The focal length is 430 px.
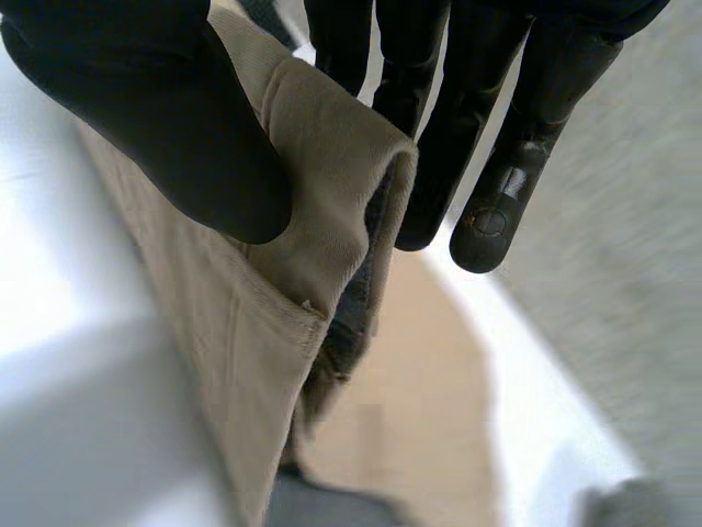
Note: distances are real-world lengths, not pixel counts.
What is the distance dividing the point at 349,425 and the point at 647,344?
0.561 m

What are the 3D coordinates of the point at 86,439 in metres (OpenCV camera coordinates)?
(-0.110, 0.076, 0.181)

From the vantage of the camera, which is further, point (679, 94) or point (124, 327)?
point (679, 94)

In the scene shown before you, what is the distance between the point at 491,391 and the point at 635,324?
1.080 ft

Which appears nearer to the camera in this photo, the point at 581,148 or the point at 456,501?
the point at 456,501

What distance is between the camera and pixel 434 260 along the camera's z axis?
58.4cm

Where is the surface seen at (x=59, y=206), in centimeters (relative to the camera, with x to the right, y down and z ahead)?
(-16.0, -2.9, 23.8)

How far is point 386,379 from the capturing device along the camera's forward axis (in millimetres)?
348

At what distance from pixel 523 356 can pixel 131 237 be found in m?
0.527

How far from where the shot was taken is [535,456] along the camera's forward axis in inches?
17.35

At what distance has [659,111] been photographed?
584 mm

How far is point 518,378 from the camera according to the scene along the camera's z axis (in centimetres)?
53.6

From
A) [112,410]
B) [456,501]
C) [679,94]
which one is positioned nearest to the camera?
[112,410]

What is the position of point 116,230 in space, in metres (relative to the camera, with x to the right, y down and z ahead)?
(-0.135, -0.017, 0.251)

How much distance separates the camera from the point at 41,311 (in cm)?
19.9

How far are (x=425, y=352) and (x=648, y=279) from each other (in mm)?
420

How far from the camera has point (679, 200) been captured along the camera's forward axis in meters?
0.588

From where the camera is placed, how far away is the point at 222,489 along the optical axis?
207 millimetres

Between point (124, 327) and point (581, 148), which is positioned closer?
point (124, 327)

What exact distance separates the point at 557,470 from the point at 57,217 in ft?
1.658

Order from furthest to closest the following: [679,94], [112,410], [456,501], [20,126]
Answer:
[679,94] → [456,501] → [20,126] → [112,410]

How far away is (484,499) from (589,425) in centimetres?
36.9

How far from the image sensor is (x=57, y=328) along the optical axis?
0.655ft
